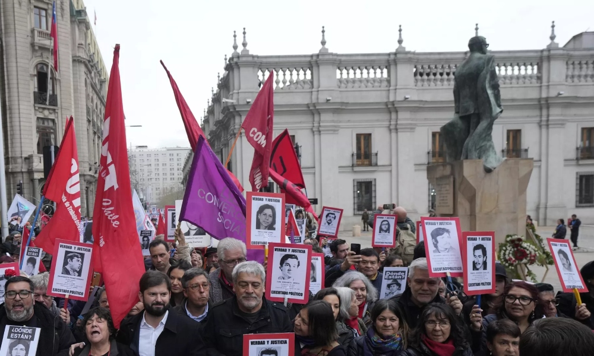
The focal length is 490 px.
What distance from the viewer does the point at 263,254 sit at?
18.0 ft

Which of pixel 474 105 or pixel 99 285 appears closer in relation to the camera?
pixel 99 285

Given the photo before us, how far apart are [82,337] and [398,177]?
90.2 ft

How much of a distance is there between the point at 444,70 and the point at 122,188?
29188 mm

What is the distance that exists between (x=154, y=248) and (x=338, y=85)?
25.9 m

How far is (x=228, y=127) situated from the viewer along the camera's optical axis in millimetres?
35000

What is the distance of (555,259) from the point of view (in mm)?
4391

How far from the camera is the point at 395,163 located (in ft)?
99.5

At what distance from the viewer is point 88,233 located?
909 cm

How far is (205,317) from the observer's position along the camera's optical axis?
401cm

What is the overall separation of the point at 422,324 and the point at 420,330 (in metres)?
0.04

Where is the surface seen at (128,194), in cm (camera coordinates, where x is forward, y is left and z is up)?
(452, 157, -15)

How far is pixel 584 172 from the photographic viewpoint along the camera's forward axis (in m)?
30.6

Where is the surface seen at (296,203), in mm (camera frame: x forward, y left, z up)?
(8695, 5, -452)

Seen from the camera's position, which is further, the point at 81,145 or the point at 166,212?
the point at 81,145

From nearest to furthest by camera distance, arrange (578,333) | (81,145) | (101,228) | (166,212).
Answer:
1. (578,333)
2. (101,228)
3. (166,212)
4. (81,145)

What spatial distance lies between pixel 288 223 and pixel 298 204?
1.50 meters

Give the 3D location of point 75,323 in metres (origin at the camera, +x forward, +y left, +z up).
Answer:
(4.62, 2.11, -1.39)

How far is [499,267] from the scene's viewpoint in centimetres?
446

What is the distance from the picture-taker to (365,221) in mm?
28203

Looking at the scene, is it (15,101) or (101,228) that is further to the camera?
(15,101)

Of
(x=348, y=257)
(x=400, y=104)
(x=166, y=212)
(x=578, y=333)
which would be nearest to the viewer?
(x=578, y=333)

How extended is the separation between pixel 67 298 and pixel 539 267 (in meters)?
11.5
